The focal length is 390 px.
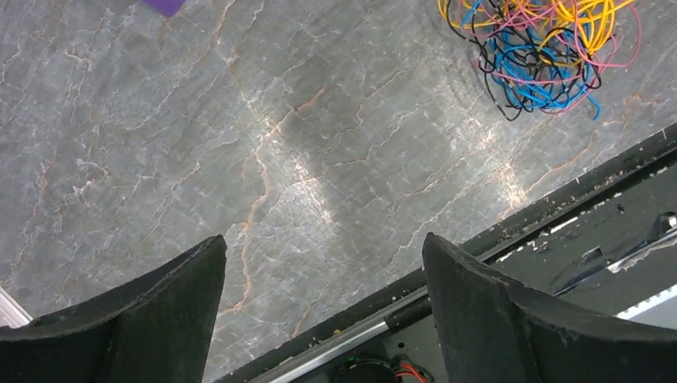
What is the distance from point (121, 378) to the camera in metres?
0.072

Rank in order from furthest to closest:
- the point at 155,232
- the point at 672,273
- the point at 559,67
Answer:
1. the point at 672,273
2. the point at 155,232
3. the point at 559,67

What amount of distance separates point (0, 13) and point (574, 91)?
1.483 ft

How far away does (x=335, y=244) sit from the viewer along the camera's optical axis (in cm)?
35.3

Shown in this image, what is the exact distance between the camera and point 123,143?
0.320 meters

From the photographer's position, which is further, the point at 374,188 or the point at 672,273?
the point at 672,273

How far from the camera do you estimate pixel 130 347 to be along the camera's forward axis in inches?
2.96

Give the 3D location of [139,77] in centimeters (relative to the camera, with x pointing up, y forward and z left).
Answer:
(9.1, 30.6, 16.0)

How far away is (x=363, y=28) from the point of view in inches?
11.91

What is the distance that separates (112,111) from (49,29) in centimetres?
7.5

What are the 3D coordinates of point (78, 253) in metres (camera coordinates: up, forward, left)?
(-0.057, 0.346, 0.238)

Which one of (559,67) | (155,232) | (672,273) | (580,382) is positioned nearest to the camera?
(580,382)

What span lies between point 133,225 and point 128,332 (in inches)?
11.89

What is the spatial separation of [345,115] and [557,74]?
167 mm

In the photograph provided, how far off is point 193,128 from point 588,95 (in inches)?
12.92

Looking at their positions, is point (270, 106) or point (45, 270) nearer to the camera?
point (270, 106)

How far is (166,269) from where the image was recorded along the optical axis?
0.104m

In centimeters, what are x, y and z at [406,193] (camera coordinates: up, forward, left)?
(-0.2, 34.2, -5.9)

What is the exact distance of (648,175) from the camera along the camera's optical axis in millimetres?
345

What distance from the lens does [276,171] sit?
1.088ft

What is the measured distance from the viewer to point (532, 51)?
29.7cm

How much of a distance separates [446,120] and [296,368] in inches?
10.85

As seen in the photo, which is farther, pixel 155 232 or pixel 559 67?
pixel 155 232
